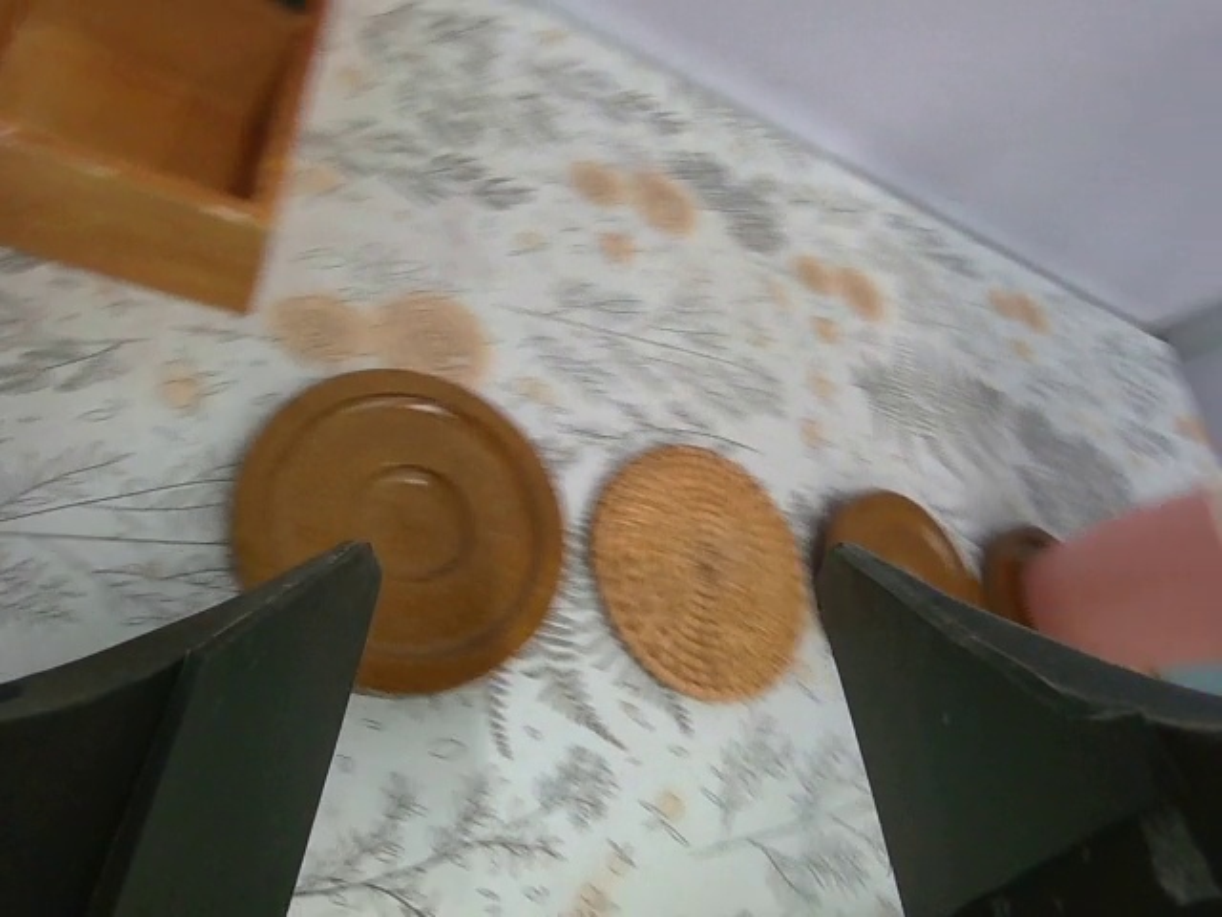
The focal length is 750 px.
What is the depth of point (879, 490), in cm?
39.0
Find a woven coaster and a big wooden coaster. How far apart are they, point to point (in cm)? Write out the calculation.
Woven coaster: pixel (697, 568), depth ≈ 29.7 cm
Big wooden coaster: pixel (396, 459), depth ≈ 24.5 cm
Offset in the image plane ≈ 11.4 cm
Depth offset = 29.7 - 24.5 = 5.2 cm
Straight-line distance = √(offset in the image plane² + depth offset²) = √(11.4² + 5.2²) = 12.5 cm
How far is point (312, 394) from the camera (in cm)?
23.6
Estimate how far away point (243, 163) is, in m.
0.27
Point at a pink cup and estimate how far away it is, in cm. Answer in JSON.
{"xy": [1127, 591], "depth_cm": 35.3}
